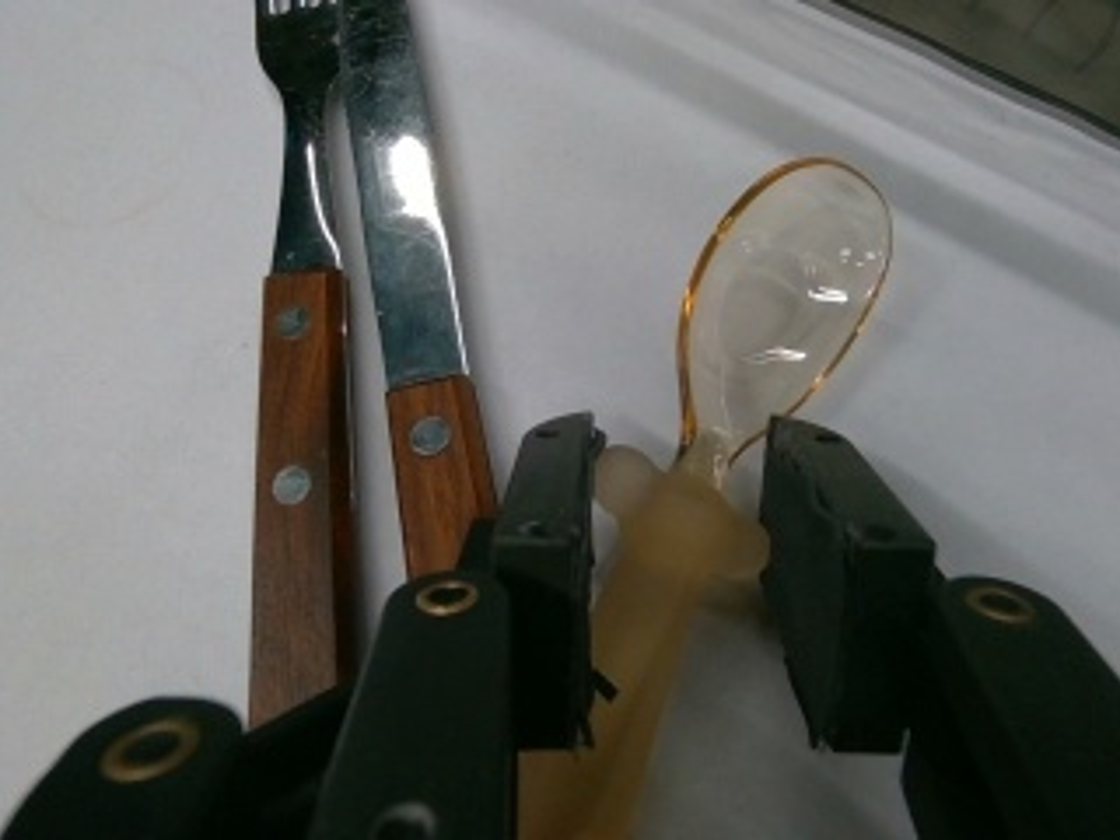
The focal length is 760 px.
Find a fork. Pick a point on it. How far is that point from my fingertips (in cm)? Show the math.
Where the fingertips would meet: at (661, 464), depth ≈ 11.2 cm
Fork: at (306, 453), depth ≈ 11.2 cm
Forward = object depth - fingertip depth = 11.2 - 11.2 = 0.0 cm
Right of the fingertips ≈ -5.2 cm
Down from the fingertips ≈ -0.2 cm
Straight-line distance = √(forward² + right² + down²) = √(0.0² + (-5.2)² + (-0.2)²) = 5.2 cm
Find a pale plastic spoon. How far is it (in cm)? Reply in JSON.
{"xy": [796, 257], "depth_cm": 9.9}
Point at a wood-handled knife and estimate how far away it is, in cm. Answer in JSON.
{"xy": [439, 453], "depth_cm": 11.0}
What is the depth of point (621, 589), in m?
0.09
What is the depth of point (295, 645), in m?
0.10
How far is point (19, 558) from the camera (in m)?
0.12
